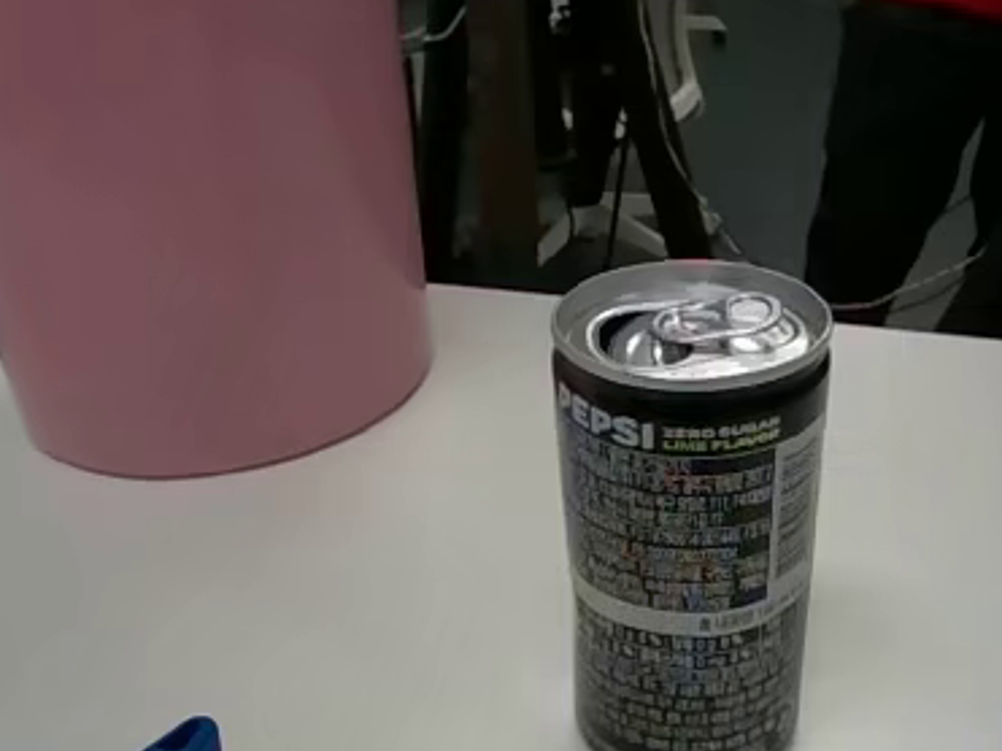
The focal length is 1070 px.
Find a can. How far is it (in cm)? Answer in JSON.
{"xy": [690, 565], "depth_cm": 19.5}
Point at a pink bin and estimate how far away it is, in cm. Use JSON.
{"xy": [190, 55], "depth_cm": 27.9}
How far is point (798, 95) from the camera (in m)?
3.820
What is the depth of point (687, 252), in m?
0.925
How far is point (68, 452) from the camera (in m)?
0.345
